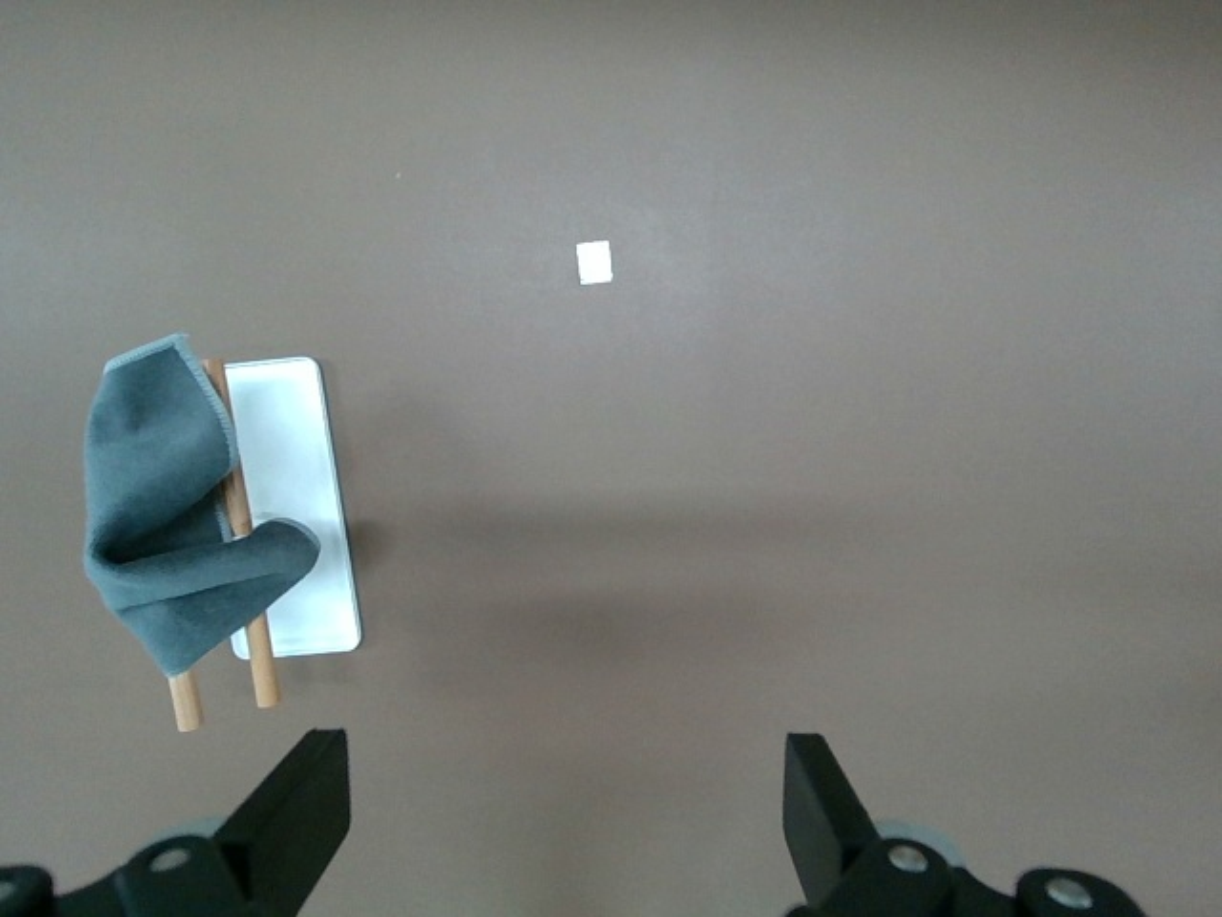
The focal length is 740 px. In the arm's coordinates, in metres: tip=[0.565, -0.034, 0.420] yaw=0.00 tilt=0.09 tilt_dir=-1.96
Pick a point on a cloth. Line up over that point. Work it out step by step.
Cloth: at (167, 564)
Going straight down, the gripper lands at: (622, 454)
Error right in the picture: about -0.259 m
Error up in the picture: about -0.033 m
Picture right, in the arm's axes = (cos(yaw), sin(yaw)) = (cos(0.00), sin(0.00)) = (1.000, 0.000)
Picture up, in the arm's axes = (-sin(yaw), cos(yaw)) = (0.000, 1.000)
Move = error right * picture right + error up * picture up = -0.259 * (1.000, 0.000) + (-0.033) * (0.000, 1.000) = (-0.259, -0.033) m
New position = tip + move = (0.565, -0.034) + (-0.259, -0.033) = (0.306, -0.067) m
Length of the move = sqrt((-0.259)^2 + (-0.033)^2) = 0.261 m
Already lined up (within 0.02 m)? 0.261 >= 0.02, so no
